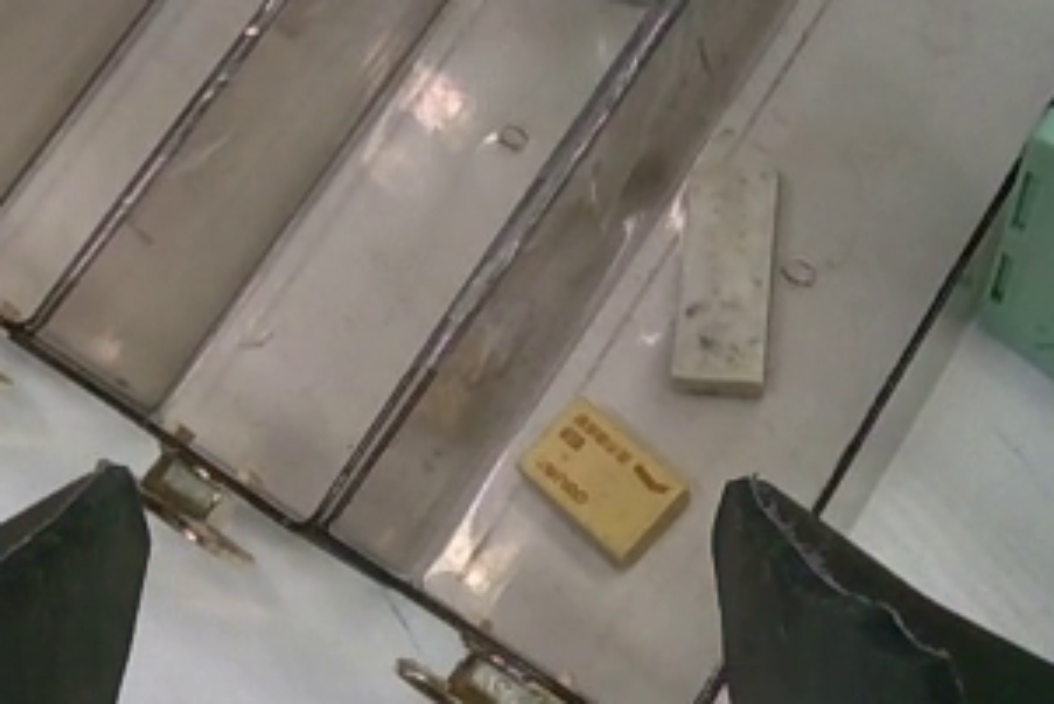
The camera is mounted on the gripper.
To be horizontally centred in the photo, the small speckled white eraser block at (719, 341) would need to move left.
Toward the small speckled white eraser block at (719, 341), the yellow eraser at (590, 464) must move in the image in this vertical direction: up.
